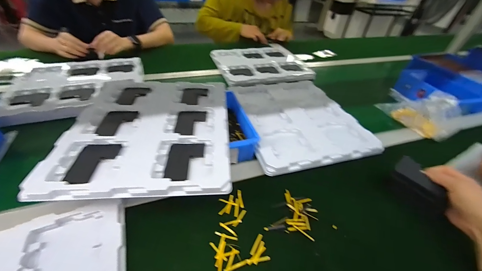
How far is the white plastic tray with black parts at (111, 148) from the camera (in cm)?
41.2
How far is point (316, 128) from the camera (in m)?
0.534
